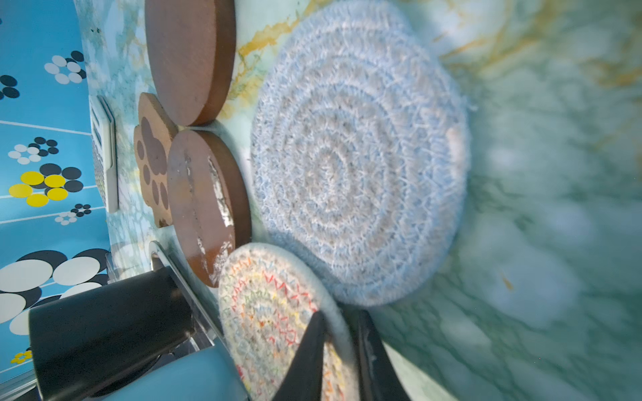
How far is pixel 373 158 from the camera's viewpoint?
0.078 meters

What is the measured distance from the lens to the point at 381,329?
9.3 cm

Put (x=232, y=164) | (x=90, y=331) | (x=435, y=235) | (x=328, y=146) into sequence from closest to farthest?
(x=435, y=235) → (x=328, y=146) → (x=232, y=164) → (x=90, y=331)

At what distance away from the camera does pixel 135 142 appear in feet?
0.822

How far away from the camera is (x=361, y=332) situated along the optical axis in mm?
79

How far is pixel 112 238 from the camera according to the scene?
0.497 metres

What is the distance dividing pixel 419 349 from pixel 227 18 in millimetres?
171

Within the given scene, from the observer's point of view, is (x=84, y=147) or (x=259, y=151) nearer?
(x=259, y=151)

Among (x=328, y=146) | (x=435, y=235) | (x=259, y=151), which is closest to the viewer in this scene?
(x=435, y=235)

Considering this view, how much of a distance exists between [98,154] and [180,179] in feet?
1.052

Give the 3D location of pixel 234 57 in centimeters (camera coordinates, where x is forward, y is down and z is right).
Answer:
(12.7, -7.3, -6.0)

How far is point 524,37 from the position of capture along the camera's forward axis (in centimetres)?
5.5

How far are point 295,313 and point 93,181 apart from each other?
2.330 feet

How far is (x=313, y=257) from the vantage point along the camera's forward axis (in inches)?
4.05

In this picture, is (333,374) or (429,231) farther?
(333,374)

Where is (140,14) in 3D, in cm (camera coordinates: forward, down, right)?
(20.5, -15.5, -18.3)

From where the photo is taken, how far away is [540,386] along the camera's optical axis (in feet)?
0.205

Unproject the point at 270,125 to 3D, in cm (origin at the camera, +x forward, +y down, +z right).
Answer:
(10.8, -3.2, -3.3)

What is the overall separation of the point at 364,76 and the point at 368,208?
0.140 ft

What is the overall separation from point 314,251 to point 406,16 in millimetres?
89

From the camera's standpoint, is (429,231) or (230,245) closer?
(429,231)

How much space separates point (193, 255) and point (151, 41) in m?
0.157

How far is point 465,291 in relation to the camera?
70 mm
